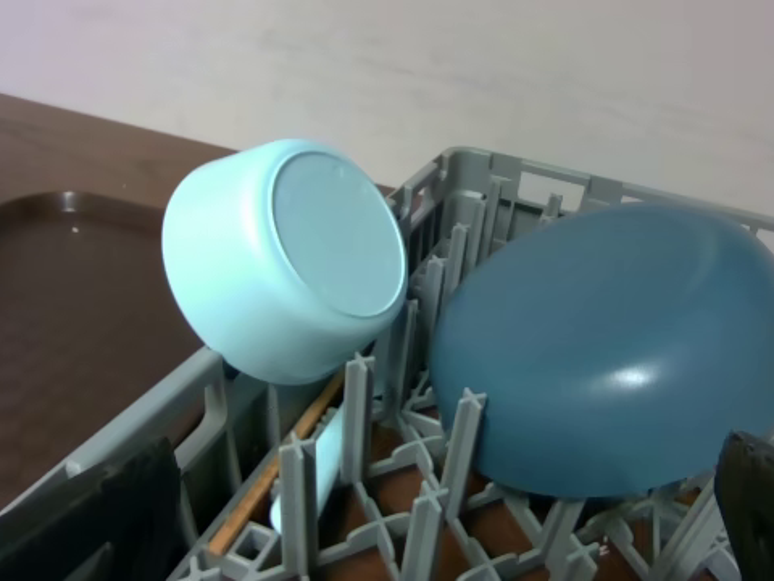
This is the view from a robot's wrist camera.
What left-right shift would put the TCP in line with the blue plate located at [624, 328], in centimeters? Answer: The left/right displacement of the blue plate located at [624, 328] relative to the tool tip is 7.4 centimeters to the right.
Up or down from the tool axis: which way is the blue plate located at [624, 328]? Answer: In the tool frame, the vertical direction toward the blue plate located at [624, 328] is down.
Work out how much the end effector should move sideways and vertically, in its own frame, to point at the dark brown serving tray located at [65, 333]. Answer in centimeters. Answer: The alignment correction needed for the dark brown serving tray located at [65, 333] in the gripper's own frame is 26.0 centimeters to the left and 10.1 centimeters down.
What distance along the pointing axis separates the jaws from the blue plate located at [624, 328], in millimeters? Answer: For the fingertips to be even with the blue plate located at [624, 328], the arm must advance 125 millimeters.
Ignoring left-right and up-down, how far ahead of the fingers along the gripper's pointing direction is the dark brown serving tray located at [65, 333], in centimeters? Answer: The gripper's remaining advance to be level with the dark brown serving tray located at [65, 333] is 23.1 centimeters.
